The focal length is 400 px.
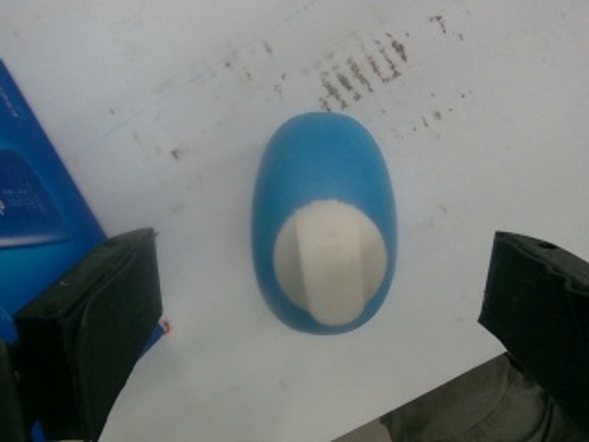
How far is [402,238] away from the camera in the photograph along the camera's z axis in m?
0.305

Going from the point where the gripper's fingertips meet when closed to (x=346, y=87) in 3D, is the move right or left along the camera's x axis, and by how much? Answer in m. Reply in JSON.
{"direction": "right", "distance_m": 0.033}

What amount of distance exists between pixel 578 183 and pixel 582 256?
5.5 centimetres

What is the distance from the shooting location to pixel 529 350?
0.084m

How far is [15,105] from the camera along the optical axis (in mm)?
276

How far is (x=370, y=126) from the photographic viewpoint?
0.974ft

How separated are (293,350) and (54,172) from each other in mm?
222

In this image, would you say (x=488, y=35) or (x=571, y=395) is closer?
(x=571, y=395)

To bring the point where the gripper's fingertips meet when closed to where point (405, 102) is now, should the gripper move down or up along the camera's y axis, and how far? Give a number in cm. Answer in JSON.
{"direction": "up", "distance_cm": 9.5}

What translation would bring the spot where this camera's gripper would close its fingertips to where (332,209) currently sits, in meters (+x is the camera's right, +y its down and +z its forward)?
(0.005, -0.011, 0.002)

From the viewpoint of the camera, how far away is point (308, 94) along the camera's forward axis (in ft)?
0.967

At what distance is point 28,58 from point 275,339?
11.25 inches

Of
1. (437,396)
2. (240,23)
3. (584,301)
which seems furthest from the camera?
(437,396)

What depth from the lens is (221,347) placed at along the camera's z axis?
313 millimetres

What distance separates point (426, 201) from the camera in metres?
0.302

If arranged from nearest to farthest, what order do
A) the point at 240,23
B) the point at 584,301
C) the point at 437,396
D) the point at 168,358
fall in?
the point at 584,301 → the point at 240,23 → the point at 168,358 → the point at 437,396

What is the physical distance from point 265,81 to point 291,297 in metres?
0.219

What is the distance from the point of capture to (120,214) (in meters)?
0.303

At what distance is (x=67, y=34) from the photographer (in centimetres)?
29.1

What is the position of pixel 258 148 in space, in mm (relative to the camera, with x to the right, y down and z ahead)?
(-27, -54, 298)

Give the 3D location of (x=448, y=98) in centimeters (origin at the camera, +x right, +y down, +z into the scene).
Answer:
(11.2, -8.9, 29.5)

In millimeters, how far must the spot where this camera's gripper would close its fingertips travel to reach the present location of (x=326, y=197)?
18

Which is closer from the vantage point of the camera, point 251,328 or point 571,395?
point 571,395

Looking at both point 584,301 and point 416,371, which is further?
point 416,371

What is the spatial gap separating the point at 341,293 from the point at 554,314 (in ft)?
0.156

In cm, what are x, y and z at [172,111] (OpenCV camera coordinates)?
(-9.2, -8.2, 29.6)

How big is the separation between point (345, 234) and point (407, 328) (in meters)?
0.228
